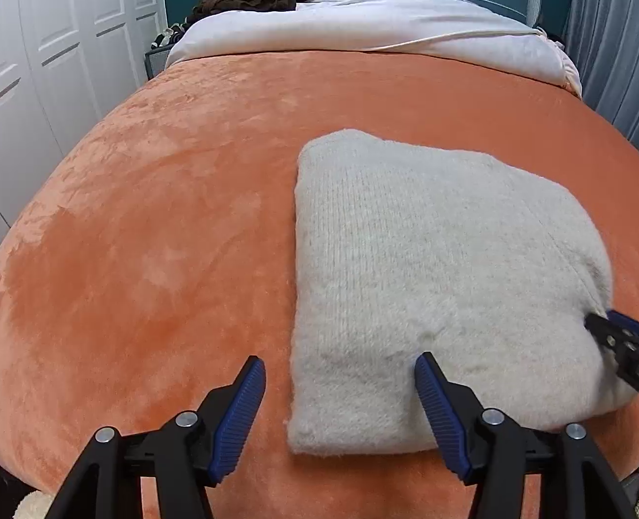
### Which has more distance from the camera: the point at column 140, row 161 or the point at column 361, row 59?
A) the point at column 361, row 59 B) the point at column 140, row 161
A

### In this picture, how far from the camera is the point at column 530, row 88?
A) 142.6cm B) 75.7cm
B

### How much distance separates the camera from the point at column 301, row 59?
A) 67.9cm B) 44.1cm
A

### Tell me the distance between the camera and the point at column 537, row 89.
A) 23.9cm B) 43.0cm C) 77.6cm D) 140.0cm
C

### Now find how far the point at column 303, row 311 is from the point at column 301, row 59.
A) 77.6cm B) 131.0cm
A

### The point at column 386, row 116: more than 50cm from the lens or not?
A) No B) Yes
A

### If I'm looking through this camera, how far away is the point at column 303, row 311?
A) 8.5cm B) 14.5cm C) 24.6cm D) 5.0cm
B

